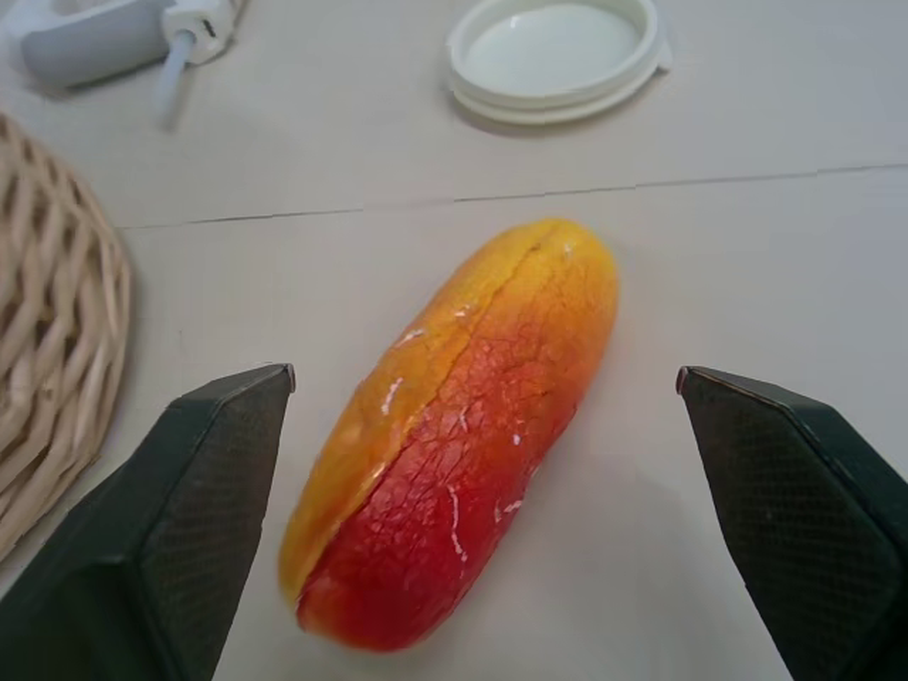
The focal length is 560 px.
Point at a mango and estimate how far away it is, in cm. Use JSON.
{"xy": [463, 424], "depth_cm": 11.1}
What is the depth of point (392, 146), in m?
0.23
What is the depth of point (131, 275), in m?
0.22
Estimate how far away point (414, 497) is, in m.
0.10
